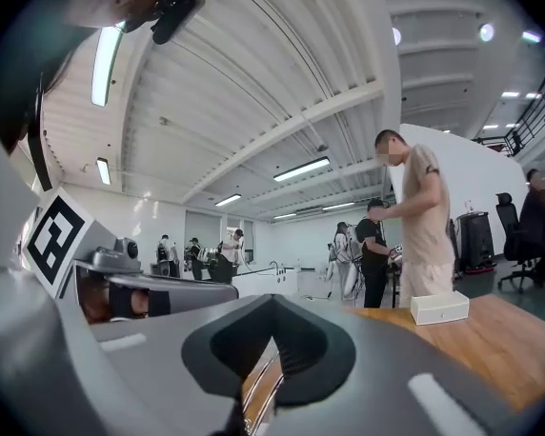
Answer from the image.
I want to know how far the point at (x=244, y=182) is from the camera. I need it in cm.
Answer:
About 406.3 cm.
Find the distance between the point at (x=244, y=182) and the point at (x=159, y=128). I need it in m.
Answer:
About 2.532 m.
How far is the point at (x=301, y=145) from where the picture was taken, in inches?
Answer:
About 102.0 in.
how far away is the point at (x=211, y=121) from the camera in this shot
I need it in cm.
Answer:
About 190.6 cm.
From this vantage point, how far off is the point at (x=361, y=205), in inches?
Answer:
About 193.1 in.
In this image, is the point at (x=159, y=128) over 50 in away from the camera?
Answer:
Yes.
